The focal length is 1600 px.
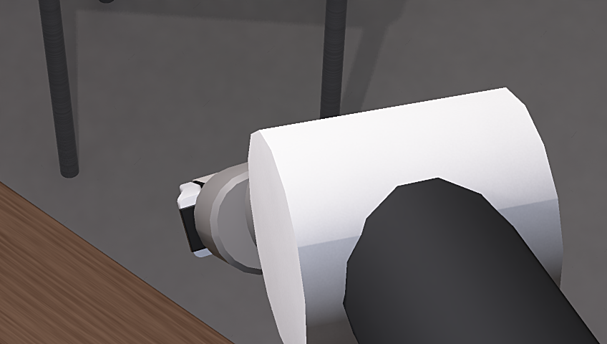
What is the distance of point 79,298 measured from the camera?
1.135 m

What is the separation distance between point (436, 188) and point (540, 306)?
71mm

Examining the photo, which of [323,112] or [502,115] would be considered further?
[323,112]

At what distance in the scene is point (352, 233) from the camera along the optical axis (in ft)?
1.676

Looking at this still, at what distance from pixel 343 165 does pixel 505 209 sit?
55 millimetres

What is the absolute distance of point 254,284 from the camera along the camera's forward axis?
7.379 ft

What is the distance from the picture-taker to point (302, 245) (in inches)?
19.97

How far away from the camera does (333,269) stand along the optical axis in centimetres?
51.1

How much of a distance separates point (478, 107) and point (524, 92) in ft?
6.545

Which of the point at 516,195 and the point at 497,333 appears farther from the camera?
the point at 516,195

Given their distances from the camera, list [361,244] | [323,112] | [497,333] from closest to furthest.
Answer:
[497,333] < [361,244] < [323,112]

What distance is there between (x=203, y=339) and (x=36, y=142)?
134.9 centimetres

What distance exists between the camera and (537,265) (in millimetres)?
491

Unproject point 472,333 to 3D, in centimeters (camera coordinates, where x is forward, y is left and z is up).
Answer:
(44.6, -4.7, -4.5)

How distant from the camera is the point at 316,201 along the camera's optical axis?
0.512m

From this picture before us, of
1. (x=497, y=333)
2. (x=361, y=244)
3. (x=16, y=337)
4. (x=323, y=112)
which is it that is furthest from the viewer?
(x=323, y=112)

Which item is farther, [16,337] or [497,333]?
[16,337]

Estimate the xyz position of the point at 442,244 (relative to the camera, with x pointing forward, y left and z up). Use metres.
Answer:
(0.484, -0.042, -0.022)

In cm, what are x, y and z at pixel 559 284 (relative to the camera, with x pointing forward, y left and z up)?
(53.6, -8.6, -3.8)

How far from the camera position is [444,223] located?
49.5 centimetres

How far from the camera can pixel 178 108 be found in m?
2.468

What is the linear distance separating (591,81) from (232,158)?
590 mm

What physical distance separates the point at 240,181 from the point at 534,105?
6.130 feet
